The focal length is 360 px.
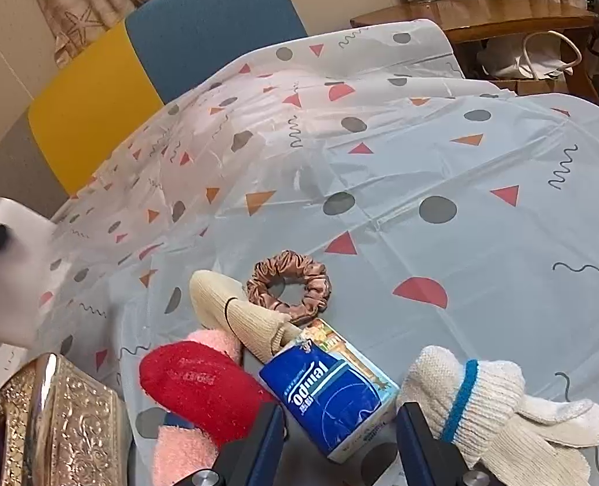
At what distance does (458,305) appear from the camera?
210 millimetres

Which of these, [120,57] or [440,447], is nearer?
[440,447]

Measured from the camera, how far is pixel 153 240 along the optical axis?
0.464 m

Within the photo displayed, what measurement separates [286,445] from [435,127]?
35.0 centimetres

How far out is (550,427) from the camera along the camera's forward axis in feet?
0.381

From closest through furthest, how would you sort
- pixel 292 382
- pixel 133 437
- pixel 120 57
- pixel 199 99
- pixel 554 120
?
pixel 292 382 < pixel 133 437 < pixel 554 120 < pixel 199 99 < pixel 120 57

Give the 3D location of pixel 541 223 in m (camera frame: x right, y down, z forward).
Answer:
(0.179, -0.023, 0.225)

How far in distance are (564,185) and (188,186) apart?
0.443 meters

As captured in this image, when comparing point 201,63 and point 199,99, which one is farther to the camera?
point 201,63

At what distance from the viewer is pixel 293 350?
0.208 meters

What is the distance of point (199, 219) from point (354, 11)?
97.9 cm

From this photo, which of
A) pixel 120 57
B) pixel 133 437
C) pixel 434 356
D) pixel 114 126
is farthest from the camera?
pixel 114 126

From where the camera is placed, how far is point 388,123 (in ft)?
1.334

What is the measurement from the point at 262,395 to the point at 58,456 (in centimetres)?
14.7

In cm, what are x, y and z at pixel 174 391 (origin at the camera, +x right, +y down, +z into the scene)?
(-7.2, 7.9, 17.8)

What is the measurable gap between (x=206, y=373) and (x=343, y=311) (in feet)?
0.347

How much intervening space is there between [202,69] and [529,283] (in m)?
0.833

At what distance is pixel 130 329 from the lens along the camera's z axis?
32.8cm

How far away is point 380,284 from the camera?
24.8cm

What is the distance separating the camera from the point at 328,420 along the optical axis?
16.7cm

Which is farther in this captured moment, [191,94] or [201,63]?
[201,63]

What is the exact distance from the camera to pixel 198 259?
0.343m

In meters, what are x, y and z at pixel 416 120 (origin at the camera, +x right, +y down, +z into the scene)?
(0.133, -0.152, 0.394)
